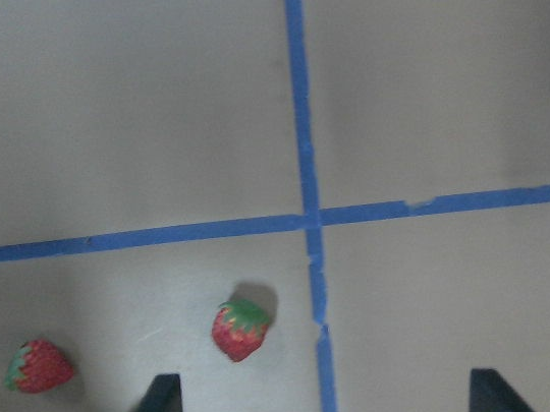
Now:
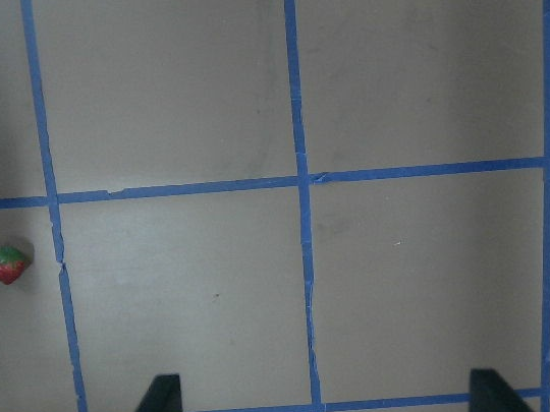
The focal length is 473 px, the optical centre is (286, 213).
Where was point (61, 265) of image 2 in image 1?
[321, 326]
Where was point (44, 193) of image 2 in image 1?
[299, 210]
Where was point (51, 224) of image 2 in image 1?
[308, 260]
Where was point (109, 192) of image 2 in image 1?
[407, 204]
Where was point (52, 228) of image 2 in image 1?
[309, 266]
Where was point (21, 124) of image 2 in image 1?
[266, 97]
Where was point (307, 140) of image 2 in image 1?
out of view
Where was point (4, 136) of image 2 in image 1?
[237, 118]
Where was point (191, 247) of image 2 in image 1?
[544, 297]
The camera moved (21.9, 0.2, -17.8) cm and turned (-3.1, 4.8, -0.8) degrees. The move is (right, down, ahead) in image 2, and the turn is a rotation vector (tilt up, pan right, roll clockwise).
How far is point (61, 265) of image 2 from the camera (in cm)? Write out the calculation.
In image 1: (321, 326)
Lens distortion: small
Corrected for the turn = (321, 326) rotated by (3.1, -4.8, 0.8) degrees = (280, 299)
Disparity in x = 280 - 61 = 219 px
Pixels from centre = 280 - 286 = -6 px
Depth = (focal length * move right - pixels from centre * move ahead) / disparity = (473 * 21.9 - (-6) * (-17.8)) / 219 = (10358.7 - 106.8) / 219 = 10251.9 / 219 = 46.8 cm
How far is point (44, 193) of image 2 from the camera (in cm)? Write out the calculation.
In image 1: (299, 210)
Lens distortion: small
Corrected for the turn = (299, 210) rotated by (3.1, -4.8, 0.8) degrees = (260, 184)
Disparity in x = 260 - 44 = 216 px
Pixels from centre = 260 - 286 = -26 px
Depth = (focal length * move right - pixels from centre * move ahead) / disparity = (473 * 21.9 - (-26) * (-17.8)) / 216 = (10358.7 - 462.8) / 216 = 9895.9 / 216 = 45.8 cm
